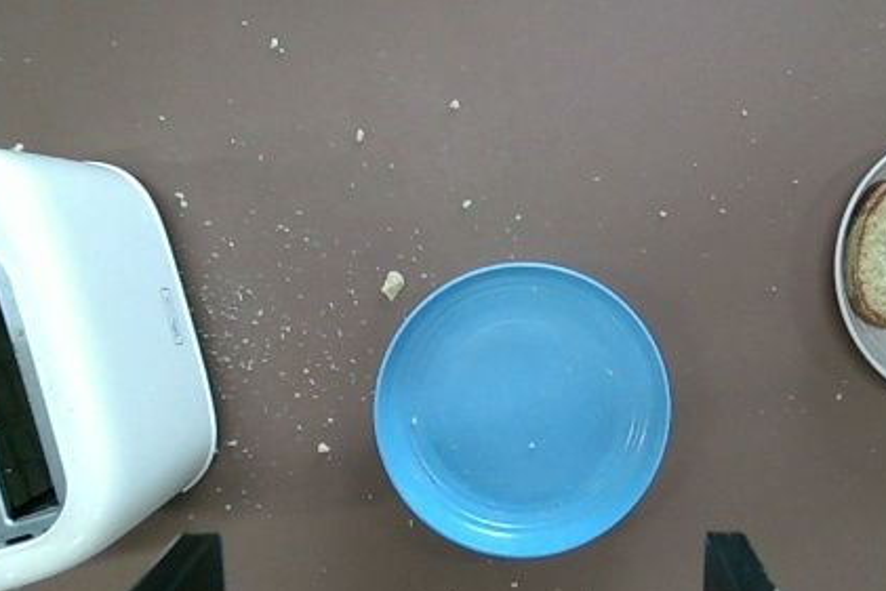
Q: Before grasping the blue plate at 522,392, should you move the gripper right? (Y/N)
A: Y
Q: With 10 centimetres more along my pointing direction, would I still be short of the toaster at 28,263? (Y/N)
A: Y
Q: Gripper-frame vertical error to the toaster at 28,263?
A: up: 3 centimetres
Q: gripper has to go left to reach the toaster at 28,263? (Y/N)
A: Y
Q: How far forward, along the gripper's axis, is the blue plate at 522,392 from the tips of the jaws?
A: approx. 39 centimetres
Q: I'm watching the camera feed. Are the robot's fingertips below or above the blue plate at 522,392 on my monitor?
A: below
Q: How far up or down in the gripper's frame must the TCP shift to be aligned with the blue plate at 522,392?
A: down: 8 centimetres
